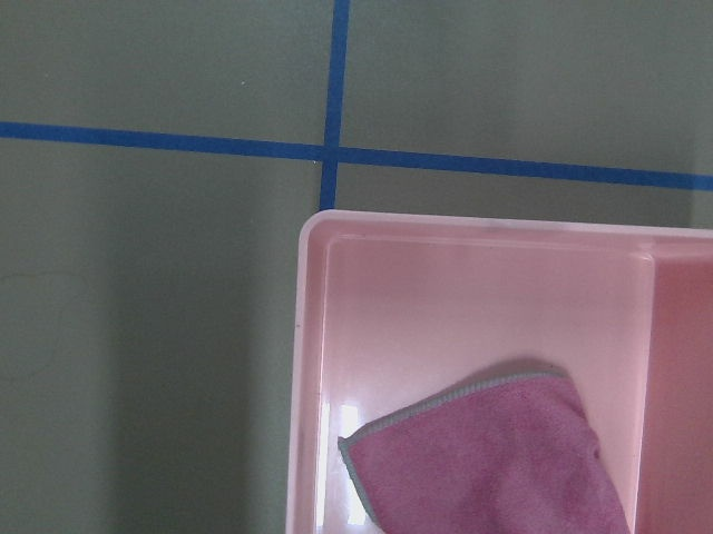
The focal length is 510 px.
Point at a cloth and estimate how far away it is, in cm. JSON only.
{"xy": [494, 456], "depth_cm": 33.8}
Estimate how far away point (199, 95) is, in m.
0.334
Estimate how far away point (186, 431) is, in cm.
34.4
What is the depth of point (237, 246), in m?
0.339
